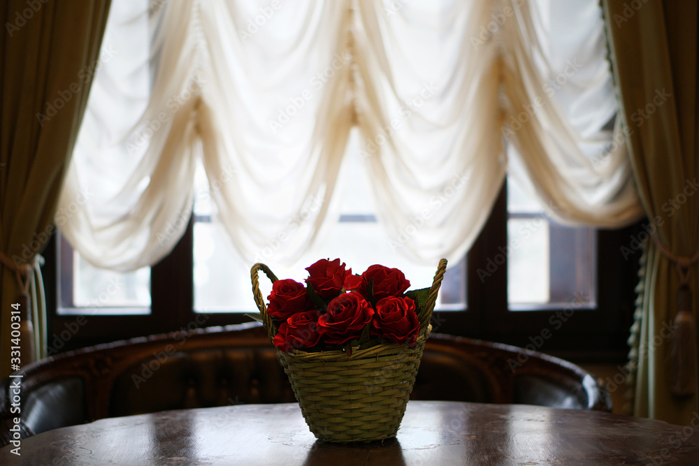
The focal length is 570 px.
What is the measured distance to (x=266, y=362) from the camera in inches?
74.1

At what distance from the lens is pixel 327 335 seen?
0.95m

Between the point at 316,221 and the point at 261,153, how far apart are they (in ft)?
1.03

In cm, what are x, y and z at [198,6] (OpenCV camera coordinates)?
(-55, -82, 206)

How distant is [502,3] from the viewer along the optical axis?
211 centimetres

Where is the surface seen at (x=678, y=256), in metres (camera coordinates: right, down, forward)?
(1.19, 0.09, 2.05)

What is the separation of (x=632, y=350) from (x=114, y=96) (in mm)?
2127

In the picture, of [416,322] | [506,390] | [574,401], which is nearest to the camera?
[416,322]

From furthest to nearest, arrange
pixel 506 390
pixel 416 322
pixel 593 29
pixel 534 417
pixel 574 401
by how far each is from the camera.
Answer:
pixel 593 29, pixel 506 390, pixel 574 401, pixel 534 417, pixel 416 322

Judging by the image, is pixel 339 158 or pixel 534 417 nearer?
pixel 534 417

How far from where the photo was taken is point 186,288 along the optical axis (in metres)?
2.17

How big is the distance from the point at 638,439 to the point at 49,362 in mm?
1553

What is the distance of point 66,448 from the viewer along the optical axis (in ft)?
3.49

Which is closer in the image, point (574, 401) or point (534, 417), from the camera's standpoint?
point (534, 417)

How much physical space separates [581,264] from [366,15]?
1290mm

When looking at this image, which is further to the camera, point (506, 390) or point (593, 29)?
point (593, 29)

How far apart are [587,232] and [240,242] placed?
1391 millimetres

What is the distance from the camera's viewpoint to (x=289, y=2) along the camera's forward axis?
6.88ft

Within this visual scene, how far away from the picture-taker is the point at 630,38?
2.08 m

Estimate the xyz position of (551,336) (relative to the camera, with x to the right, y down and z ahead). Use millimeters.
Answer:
(798, 408, 2244)

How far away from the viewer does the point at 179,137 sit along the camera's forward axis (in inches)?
80.1

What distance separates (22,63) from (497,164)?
172 cm

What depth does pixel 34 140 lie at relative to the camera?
1947 mm
